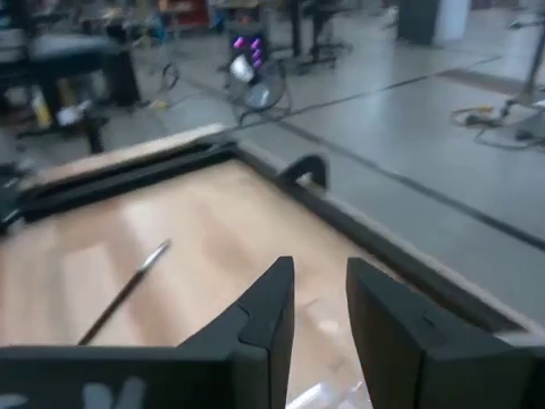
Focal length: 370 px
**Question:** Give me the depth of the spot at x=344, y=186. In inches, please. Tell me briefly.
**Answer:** The spot at x=344, y=186 lies at roughly 85.3 in from the camera.

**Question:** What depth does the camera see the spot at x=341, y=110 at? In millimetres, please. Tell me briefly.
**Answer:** Along the camera's viewing axis, the spot at x=341, y=110 is 3275 mm out.

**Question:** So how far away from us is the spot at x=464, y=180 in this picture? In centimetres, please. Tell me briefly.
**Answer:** The spot at x=464, y=180 lies at roughly 211.9 cm from the camera.

